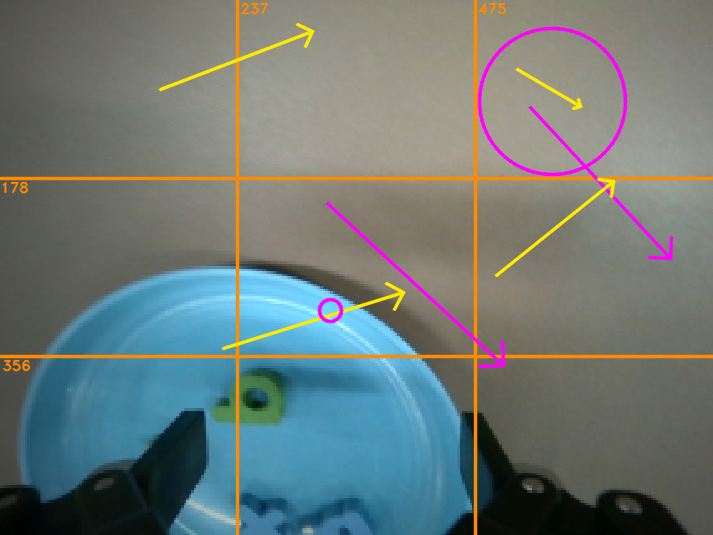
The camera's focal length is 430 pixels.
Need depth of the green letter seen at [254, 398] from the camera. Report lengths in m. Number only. 0.200
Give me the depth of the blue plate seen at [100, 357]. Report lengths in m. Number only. 0.194
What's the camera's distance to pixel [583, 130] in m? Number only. 0.171
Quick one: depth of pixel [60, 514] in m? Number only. 0.100
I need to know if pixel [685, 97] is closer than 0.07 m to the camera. nope
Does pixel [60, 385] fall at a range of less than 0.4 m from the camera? yep
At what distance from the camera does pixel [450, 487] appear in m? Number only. 0.190
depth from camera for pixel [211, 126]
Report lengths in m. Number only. 0.179
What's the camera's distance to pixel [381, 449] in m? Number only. 0.203
